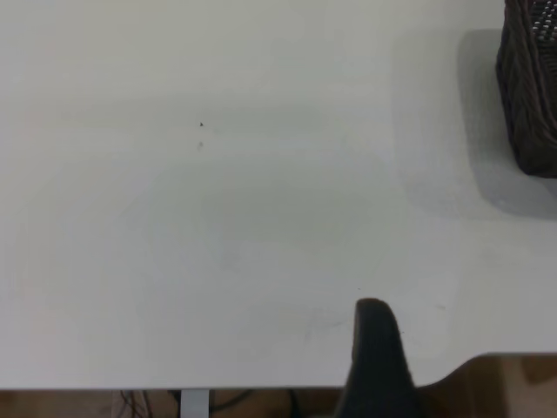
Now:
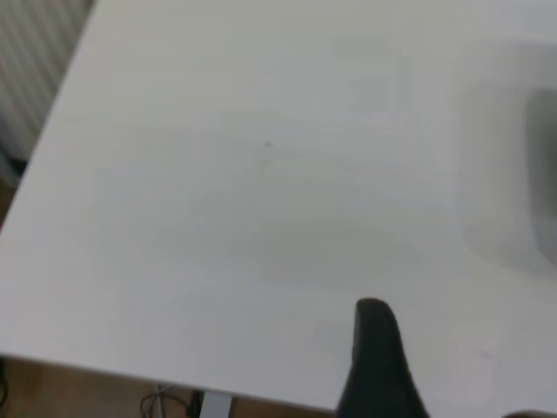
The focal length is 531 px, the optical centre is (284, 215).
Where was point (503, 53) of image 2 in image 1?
out of view
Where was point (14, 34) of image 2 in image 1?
out of view
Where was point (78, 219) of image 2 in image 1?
[10, 233]
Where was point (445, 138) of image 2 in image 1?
[378, 94]
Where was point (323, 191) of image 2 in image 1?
[263, 166]
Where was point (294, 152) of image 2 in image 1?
[228, 130]
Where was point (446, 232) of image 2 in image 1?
[390, 192]
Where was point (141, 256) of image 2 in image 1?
[84, 262]
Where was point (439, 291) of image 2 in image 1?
[389, 252]
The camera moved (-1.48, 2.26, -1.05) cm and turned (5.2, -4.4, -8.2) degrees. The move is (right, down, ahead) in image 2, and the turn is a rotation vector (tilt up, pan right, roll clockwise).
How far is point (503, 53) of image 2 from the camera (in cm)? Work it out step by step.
Same point in image 1: out of view, so can't triangulate
Depth by eye ≈ 57.1 cm
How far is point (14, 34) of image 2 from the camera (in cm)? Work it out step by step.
Same point in image 1: out of view, so can't triangulate
Depth by eye ≈ 78.0 cm
